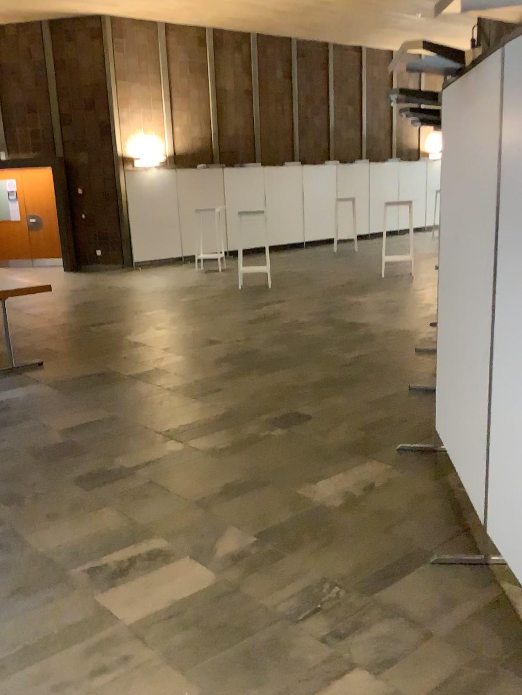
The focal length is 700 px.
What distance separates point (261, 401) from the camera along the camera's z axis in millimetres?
4848

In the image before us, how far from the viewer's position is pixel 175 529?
10.4 feet

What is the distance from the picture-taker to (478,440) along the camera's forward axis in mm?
2960

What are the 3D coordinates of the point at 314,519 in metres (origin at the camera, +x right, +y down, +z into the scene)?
(0.25, 0.80, 3.23)

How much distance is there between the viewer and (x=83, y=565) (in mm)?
2890

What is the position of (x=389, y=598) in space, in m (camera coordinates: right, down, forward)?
(0.48, 0.93, 2.59)

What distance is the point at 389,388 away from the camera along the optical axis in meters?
4.95

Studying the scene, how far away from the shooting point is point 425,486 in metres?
3.55

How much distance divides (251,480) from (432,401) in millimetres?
1591

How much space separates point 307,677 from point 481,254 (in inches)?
72.6

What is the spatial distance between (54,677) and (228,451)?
1965 mm

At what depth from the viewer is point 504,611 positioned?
2.49 meters

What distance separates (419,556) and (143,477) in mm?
1573

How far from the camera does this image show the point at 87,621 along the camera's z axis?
2504mm

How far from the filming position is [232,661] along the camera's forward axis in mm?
2283

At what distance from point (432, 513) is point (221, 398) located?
2.04m

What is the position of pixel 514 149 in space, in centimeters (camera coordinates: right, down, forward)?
(82, -64, 229)

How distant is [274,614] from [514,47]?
6.80ft
